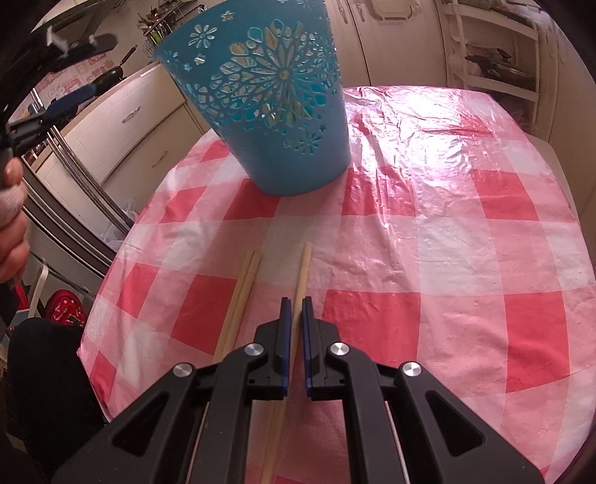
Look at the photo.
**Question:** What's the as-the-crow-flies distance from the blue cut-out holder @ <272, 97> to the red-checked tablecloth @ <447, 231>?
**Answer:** 5.5 inches

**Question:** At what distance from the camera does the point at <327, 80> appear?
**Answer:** 5.0 inches

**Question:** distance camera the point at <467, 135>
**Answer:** 6.8 inches

